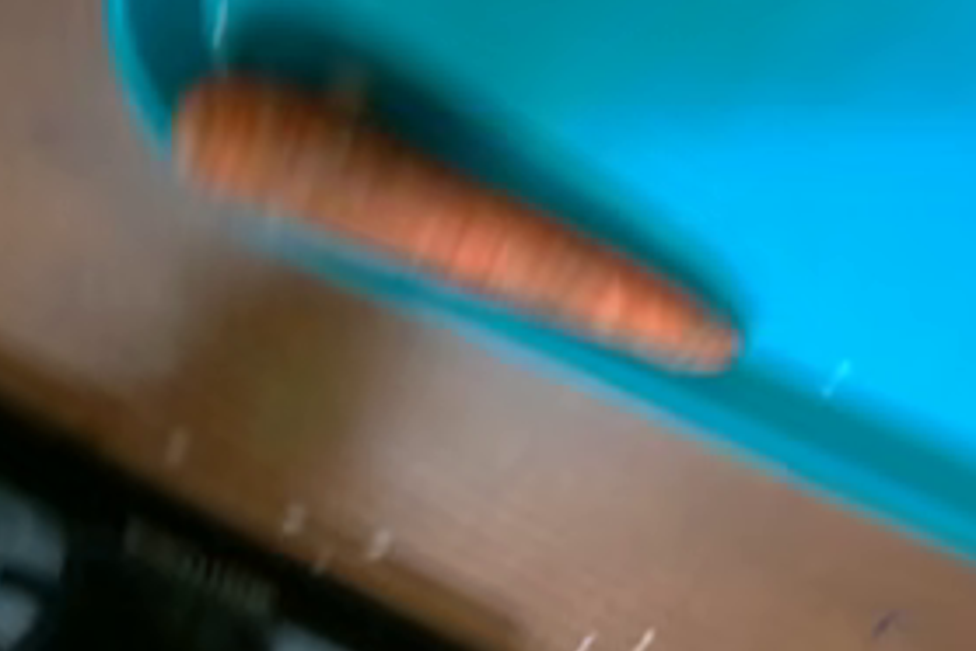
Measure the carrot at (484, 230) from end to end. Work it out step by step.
Physical size ≈ 12.3 cm
Edge pixels: (180, 113), (732, 327)
Size in pixels = √((732 - 180)² + (327 - 113)²) = 592 px
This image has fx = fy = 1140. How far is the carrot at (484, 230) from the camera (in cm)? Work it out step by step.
Distance from the camera = focal length · physical size / size in pixels = 1140 · 12.3 / 592 = 23.7 cm
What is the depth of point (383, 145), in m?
0.22
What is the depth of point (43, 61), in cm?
24.8
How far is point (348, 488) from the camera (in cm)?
31.2
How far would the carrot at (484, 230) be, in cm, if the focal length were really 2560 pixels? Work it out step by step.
Distance from the camera = focal length · physical size / size in pixels = 2560 · 12.3 / 592 = 53.2 cm
